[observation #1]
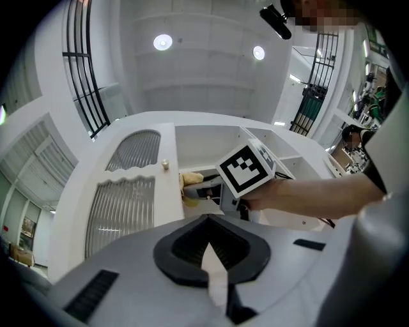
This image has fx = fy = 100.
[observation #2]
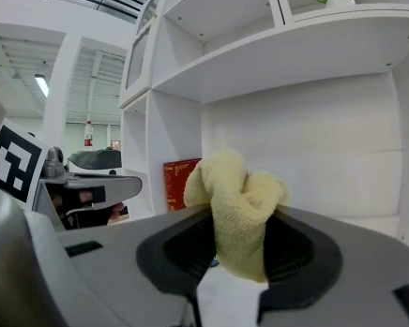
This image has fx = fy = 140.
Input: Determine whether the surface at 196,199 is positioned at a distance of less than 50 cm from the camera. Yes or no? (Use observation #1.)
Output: yes
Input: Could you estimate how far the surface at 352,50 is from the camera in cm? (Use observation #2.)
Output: 11.9
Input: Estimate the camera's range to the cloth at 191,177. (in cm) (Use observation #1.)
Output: 22.7
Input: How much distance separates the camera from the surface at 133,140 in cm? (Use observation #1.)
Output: 33.8
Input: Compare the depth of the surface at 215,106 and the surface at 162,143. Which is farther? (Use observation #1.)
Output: surface at 215,106
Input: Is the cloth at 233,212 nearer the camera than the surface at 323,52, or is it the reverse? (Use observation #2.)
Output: cloth at 233,212
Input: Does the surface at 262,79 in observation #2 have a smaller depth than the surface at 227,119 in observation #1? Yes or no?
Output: yes
